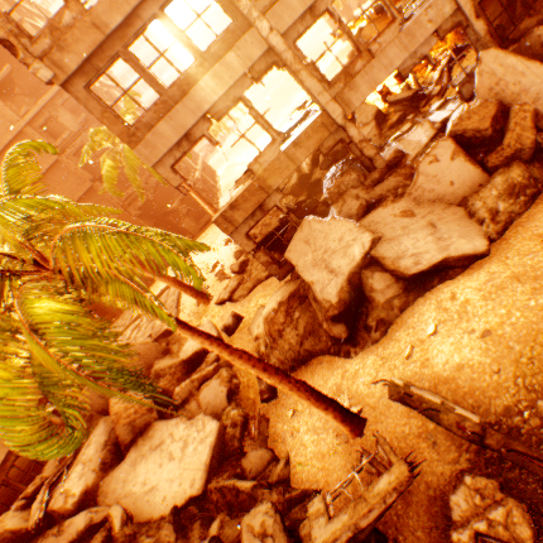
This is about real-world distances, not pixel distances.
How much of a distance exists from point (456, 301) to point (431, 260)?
119 centimetres

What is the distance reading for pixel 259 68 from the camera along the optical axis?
10.9 metres

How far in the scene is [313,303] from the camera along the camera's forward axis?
37.9 feet

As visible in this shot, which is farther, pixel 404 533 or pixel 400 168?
pixel 400 168

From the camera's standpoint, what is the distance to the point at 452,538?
6.20 metres

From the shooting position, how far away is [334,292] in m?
10.2

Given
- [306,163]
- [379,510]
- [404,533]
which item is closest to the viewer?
[379,510]

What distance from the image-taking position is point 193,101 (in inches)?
431

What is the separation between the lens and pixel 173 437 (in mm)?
12931

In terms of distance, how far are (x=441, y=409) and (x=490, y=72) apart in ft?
30.9

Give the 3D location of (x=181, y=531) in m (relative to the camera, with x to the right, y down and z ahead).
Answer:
(-2.12, 6.19, 10.82)

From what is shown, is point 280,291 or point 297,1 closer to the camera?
point 297,1

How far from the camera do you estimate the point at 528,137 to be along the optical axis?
29.1ft

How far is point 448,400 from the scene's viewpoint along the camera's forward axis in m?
6.95

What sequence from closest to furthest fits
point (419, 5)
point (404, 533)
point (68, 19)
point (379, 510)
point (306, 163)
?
point (379, 510)
point (404, 533)
point (68, 19)
point (419, 5)
point (306, 163)

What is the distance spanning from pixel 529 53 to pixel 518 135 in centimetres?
364

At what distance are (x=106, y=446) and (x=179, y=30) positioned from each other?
41.9 ft

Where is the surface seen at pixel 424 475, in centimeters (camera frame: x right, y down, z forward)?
(264, 341, 717)

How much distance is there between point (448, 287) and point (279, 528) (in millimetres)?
5778

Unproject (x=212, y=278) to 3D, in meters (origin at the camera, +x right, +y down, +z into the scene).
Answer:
(-3.09, 0.24, 22.32)

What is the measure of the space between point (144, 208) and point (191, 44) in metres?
28.9

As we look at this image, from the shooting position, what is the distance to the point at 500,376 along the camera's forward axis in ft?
22.7

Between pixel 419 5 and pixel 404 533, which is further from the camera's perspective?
pixel 419 5
